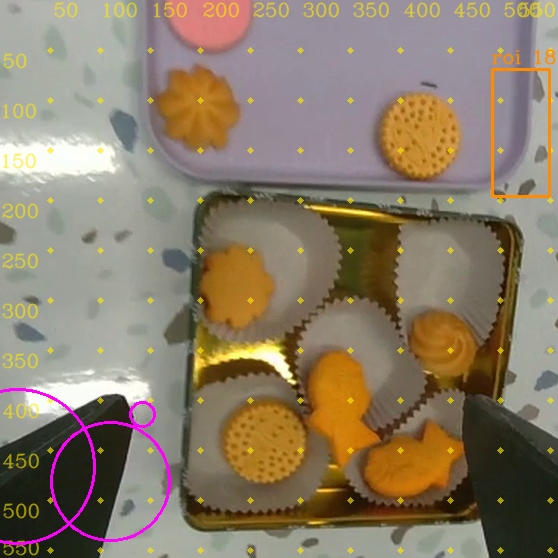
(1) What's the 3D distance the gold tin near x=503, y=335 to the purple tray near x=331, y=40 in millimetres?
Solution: approx 190 mm
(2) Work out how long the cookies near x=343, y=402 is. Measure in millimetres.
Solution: I make the cookies near x=343, y=402 about 57 mm.
